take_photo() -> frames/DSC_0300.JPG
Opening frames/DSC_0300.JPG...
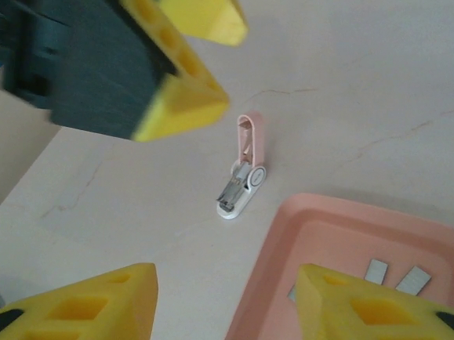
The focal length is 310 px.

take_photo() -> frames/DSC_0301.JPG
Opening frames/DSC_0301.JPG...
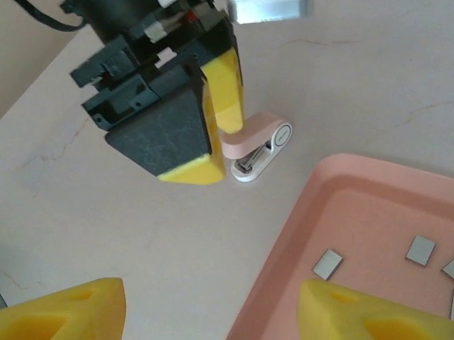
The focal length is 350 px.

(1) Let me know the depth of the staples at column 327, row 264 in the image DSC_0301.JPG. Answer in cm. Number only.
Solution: 25.1
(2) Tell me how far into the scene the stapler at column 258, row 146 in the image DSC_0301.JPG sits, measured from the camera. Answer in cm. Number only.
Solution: 30.9
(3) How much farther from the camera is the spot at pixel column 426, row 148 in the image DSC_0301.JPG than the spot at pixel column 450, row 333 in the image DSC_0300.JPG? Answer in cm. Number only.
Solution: 21.7
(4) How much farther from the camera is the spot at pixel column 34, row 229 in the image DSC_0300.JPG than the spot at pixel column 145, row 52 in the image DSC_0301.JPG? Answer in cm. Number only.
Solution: 29.7
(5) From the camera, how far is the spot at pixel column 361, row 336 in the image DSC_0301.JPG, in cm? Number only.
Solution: 6.3
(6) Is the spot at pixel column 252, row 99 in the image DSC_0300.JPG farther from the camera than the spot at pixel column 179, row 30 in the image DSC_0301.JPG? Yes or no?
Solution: yes
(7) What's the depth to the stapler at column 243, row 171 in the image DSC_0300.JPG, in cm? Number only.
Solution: 32.1
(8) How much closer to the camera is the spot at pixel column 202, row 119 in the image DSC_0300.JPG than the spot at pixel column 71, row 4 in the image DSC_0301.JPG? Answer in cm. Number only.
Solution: 6.2
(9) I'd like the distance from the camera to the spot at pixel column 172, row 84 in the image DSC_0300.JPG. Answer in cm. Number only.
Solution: 10.2
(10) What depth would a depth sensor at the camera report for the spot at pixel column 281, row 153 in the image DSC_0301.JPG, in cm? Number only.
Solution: 32.0
